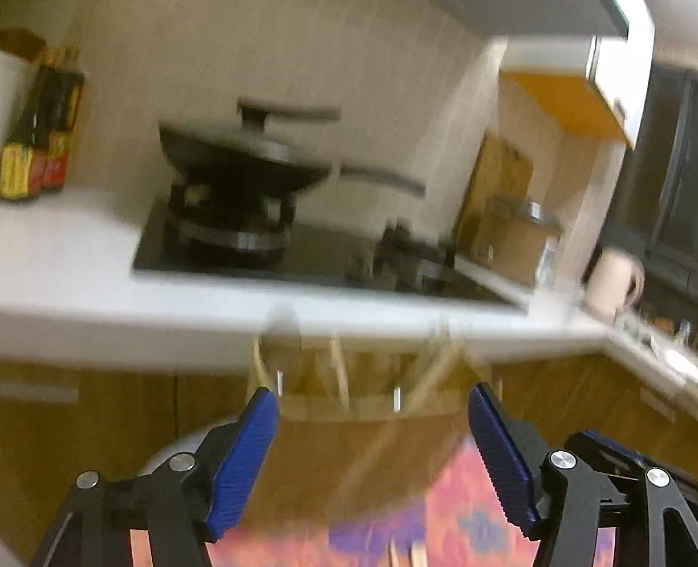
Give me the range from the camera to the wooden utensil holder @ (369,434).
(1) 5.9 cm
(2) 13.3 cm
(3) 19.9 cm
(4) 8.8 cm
3

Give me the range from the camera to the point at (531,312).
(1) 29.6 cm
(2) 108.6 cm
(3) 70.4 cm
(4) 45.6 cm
3

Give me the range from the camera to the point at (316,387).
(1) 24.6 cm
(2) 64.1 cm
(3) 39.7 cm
1

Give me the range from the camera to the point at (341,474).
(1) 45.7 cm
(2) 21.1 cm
2

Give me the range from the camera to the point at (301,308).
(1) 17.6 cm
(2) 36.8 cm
2

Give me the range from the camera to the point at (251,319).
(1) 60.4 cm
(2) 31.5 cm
2

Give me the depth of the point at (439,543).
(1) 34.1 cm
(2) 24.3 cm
2

